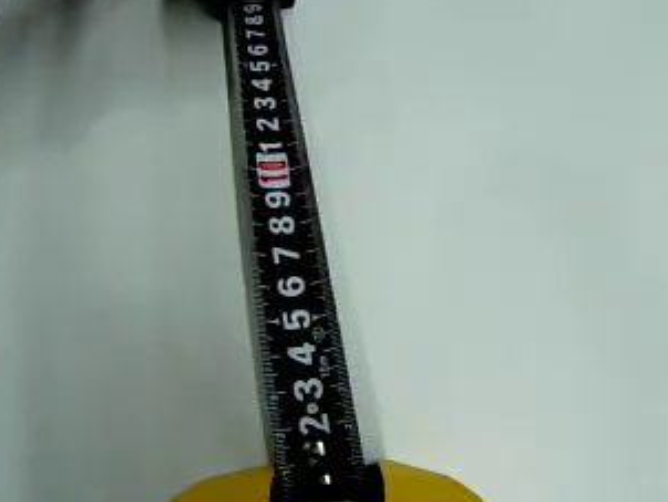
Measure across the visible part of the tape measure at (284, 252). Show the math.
Physical size: about 2.2 cm
Edge pixels: (246, 259), (322, 246)
Apparent size = sqrt((322 - 246)^2 + (259 - 246)^2) = 77 px
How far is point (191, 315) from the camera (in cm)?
14.6
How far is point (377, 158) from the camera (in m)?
0.163
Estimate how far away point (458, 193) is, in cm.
15.6
